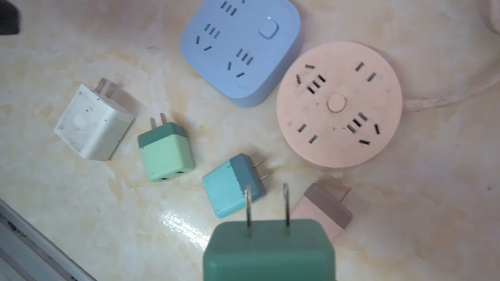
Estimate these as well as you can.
Query: A vertical partition drawn in the image halfway between the two-tone green plug near (x=162, y=143) and the round pink power strip near (x=340, y=90) splits the picture in two. Which part holds the round pink power strip near (x=340, y=90): left or right?
Result: Right.
Query: If this photo were printed on thin paper and viewed through the back against a light, would the round pink power strip near (x=340, y=90) appear to the left or right of the two-tone green plug near (x=162, y=143)?
Result: Left.
